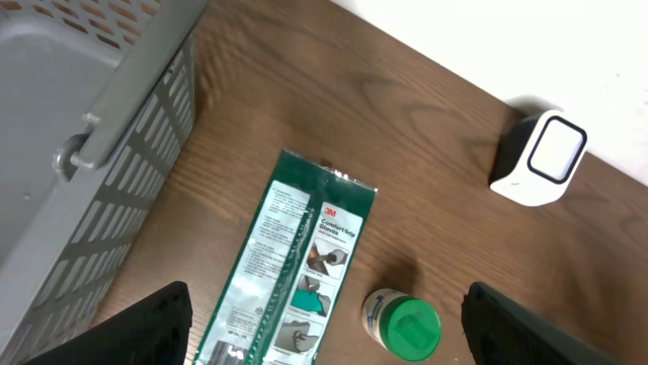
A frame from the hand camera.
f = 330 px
The camera defines the axes x right, y down, z forward. What's the position of the green packet relative to it in cm?
(-5.6, 13.5, 39.5)

camera frame (x right, y down, z forward): where is the small green-lidded jar relative to the fingertip point, in cm?
(8.3, 11.7, 26.3)

